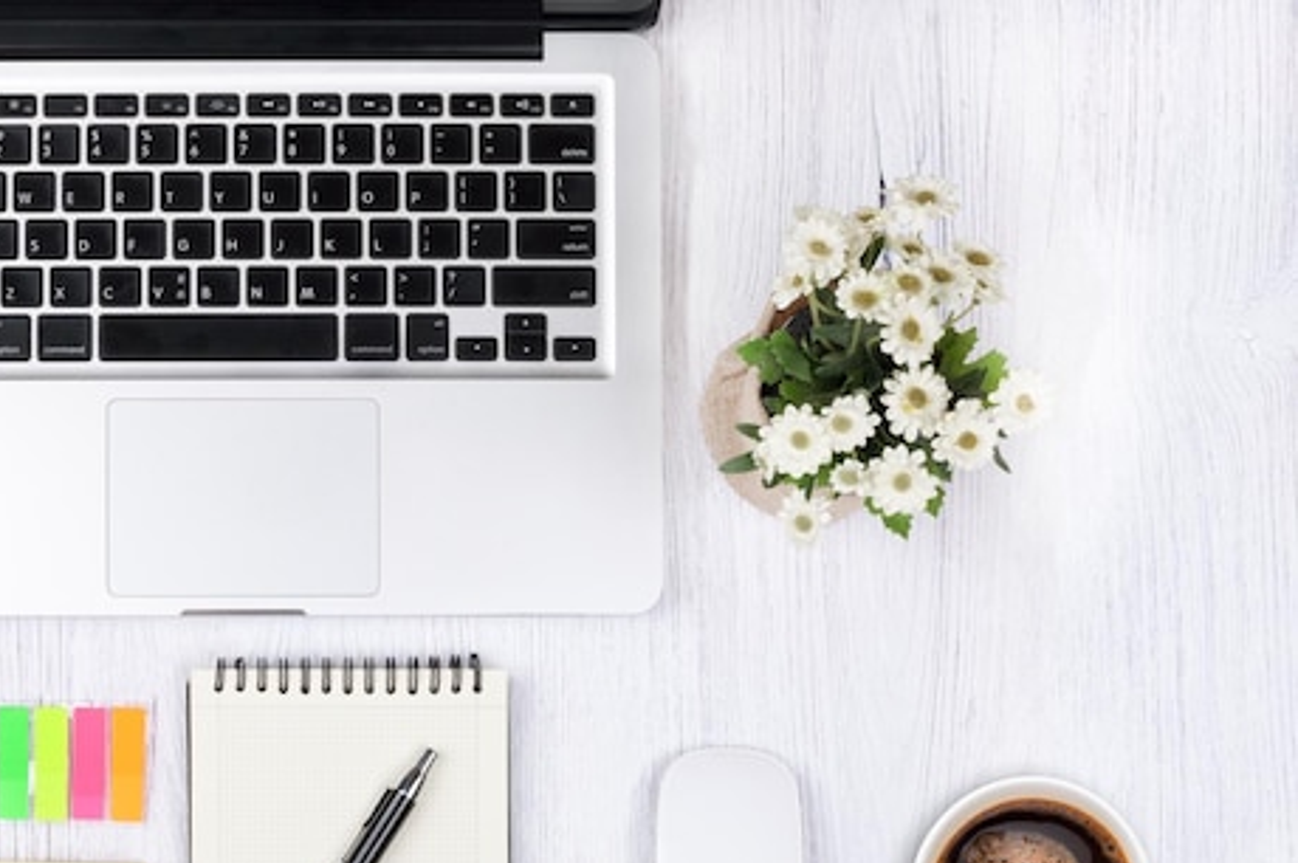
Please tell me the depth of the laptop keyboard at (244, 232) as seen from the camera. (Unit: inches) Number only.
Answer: 36.7
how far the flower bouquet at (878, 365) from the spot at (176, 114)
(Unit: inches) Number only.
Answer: 11.4
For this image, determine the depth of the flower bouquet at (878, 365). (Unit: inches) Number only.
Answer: 33.7
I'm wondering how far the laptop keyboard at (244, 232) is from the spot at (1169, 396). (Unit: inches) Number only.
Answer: 14.6
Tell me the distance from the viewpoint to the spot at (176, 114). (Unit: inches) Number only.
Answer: 36.9
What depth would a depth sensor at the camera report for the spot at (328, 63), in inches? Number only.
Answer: 37.1
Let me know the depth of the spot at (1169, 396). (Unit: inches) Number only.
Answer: 37.9
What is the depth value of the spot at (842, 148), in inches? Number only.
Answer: 37.9
